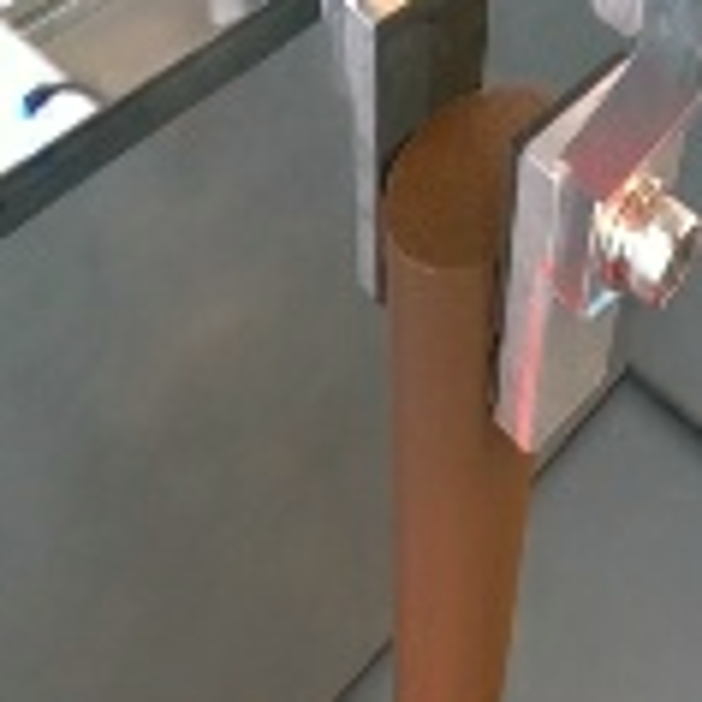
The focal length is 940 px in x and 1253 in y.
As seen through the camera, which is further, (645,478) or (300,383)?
(645,478)

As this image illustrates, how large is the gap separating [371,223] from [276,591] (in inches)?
11.76

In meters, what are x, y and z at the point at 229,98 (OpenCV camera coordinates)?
(-0.053, -0.083, 0.431)

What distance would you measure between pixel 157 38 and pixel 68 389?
0.619 metres

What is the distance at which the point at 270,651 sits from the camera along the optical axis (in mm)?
420

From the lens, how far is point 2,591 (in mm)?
367

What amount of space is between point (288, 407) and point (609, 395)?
210mm

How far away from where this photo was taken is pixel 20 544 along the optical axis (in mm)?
372

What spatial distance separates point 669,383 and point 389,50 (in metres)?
0.436

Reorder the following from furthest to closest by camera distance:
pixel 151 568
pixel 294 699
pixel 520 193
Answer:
pixel 294 699
pixel 151 568
pixel 520 193

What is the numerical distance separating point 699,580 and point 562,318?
39.3cm

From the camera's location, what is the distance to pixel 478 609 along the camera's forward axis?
17.6 cm

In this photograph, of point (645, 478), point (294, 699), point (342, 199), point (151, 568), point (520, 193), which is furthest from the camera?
point (645, 478)

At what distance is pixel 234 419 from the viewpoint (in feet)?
1.377

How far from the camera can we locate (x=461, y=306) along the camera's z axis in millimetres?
130

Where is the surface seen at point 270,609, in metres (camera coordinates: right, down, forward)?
(-0.036, 0.089, 0.422)

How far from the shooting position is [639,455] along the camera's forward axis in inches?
20.33

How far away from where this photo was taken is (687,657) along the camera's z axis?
0.444m

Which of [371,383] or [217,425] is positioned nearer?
[217,425]

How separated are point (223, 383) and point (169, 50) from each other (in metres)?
0.601

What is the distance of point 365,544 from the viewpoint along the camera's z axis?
449 millimetres

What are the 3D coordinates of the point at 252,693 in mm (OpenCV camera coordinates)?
(-44, 116, 414)

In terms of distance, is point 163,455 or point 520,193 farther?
point 163,455
